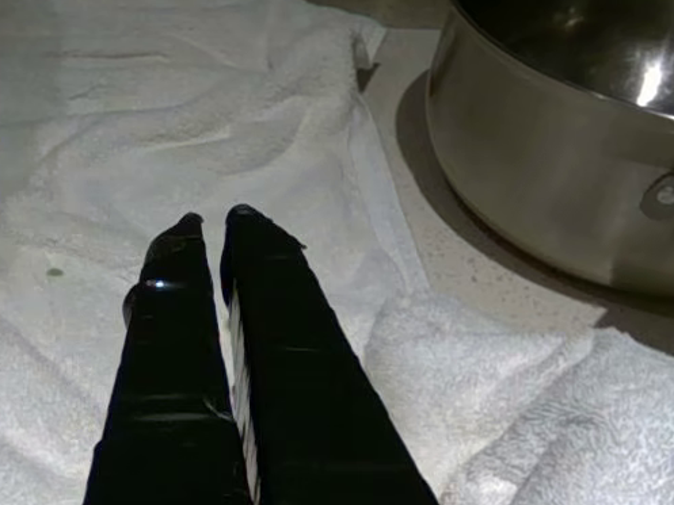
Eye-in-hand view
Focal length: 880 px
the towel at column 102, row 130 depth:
50.0cm
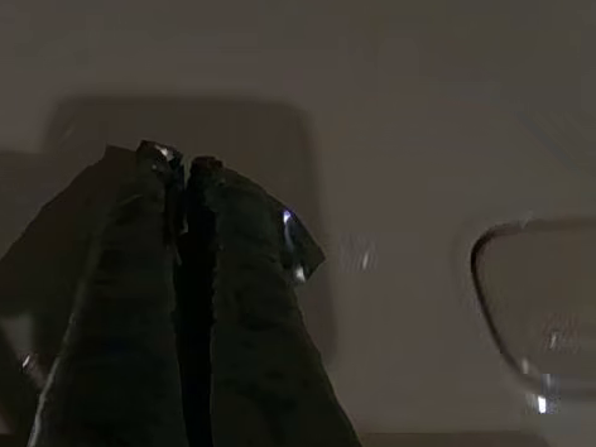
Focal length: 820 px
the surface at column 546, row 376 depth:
18.3cm
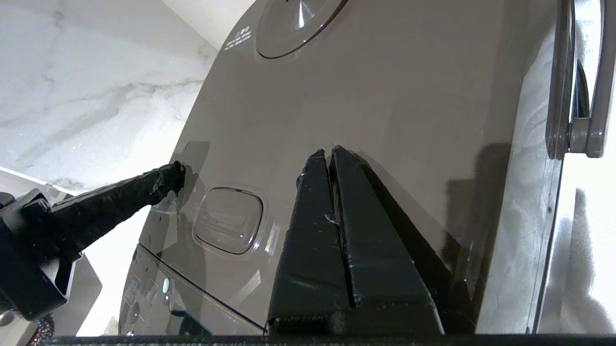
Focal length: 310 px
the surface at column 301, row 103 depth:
21.2cm
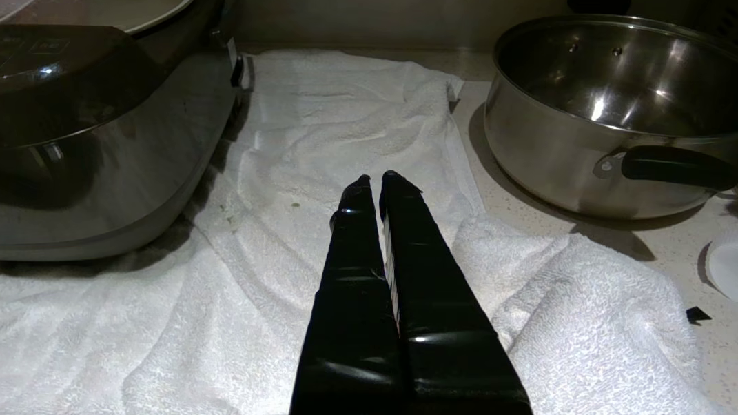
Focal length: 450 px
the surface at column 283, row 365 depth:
31.9cm
